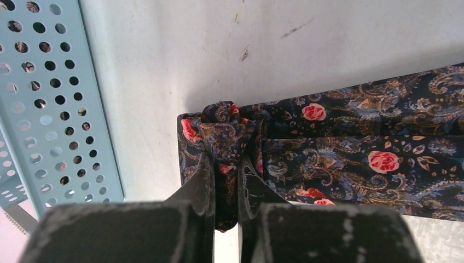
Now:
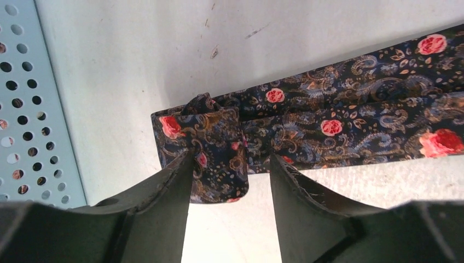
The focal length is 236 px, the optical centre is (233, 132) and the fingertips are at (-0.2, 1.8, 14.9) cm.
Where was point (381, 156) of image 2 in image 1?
[460, 213]
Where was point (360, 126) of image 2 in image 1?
[428, 167]
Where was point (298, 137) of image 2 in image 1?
[336, 168]
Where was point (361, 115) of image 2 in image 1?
[431, 151]
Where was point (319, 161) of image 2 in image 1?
[362, 202]
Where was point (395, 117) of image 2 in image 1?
out of view
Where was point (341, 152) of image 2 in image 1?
[394, 196]
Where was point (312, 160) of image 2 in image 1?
[352, 199]
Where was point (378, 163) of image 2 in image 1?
[459, 220]
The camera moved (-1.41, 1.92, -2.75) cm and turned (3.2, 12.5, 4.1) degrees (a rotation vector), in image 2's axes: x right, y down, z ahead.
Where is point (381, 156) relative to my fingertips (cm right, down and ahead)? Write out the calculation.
Match in image 1: (460, 213)
Lens distortion: small
With the camera's turn undone = (460, 213) rotated by (-3.2, -12.5, -4.1) degrees = (384, 201)
Shift in y = 201 - 156 = 45 px
Pixels from centre = 201 - 132 = 69 px
Depth = (focal length * move down - pixels from centre * move ahead) / shift = (236 * 1.92 - 69 * (-2.75)) / 45 = (453.12 - (-189.75)) / 45 = 642.87 / 45 = 14.3 cm
Right of the camera = (x - centre x) * depth / focal length = (381 - 233) * 14.3 / 236 = 9.0 cm
Down from the camera = (y - centre y) * depth / focal length = (156 - 132) * 14.3 / 236 = 1.5 cm
Offset = (right, down, depth) - fingertips = (9.0, 1.5, 14.3) - (-0.2, 1.8, 14.9) = (9.2, -0.3, -0.6) cm
If I closed now, would that point be between the fingertips? no
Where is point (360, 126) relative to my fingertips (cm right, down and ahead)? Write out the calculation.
Match in image 1: (428, 167)
Lens distortion: small
With the camera's turn undone = (428, 167) rotated by (-3.2, -12.5, -4.1) degrees = (357, 164)
Shift in y = 164 - 126 = 38 px
Pixels from centre = 164 - 132 = 32 px
Depth = (focal length * move down - pixels from centre * move ahead) / shift = (236 * 1.92 - 32 * (-2.75)) / 38 = (453.12 - (-88)) / 38 = 541.12 / 38 = 14.2 cm
Right of the camera = (x - centre x) * depth / focal length = (360 - 233) * 14.2 / 236 = 7.6 cm
Down from the camera = (y - centre y) * depth / focal length = (126 - 132) * 14.2 / 236 = -0.4 cm
Offset = (right, down, depth) - fingertips = (7.6, -0.4, 14.2) - (-0.2, 1.8, 14.9) = (7.8, -2.2, -0.7) cm
If I closed now, would that point be between the fingertips? no
